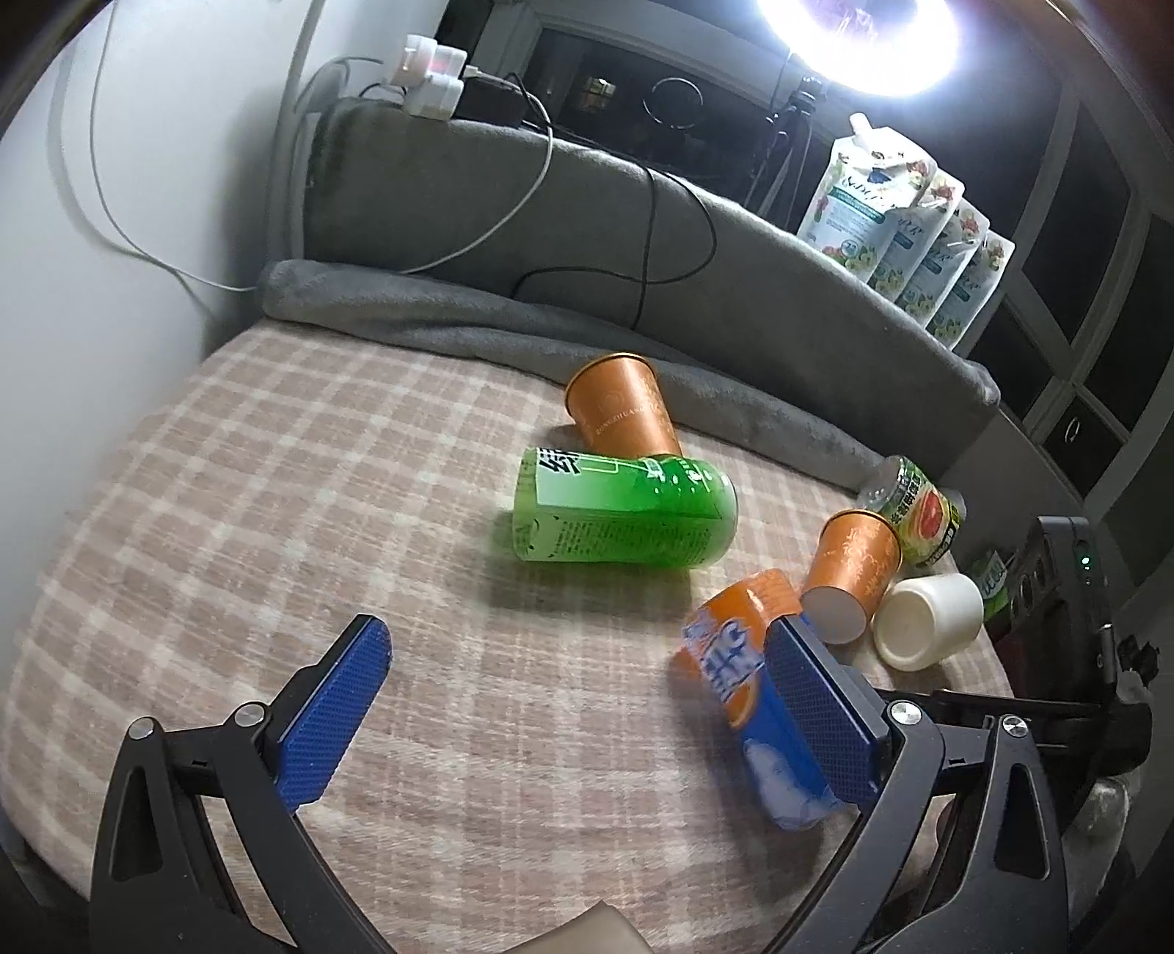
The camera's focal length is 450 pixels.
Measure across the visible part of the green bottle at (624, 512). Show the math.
Real size ≈ 5.4 cm
Opposite edges: (622, 562), (628, 460)
Size in the image = √((628 - 622)² + (562 - 460)²) = 102 px
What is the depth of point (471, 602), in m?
0.213
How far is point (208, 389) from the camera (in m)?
0.241
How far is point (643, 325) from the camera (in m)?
0.390
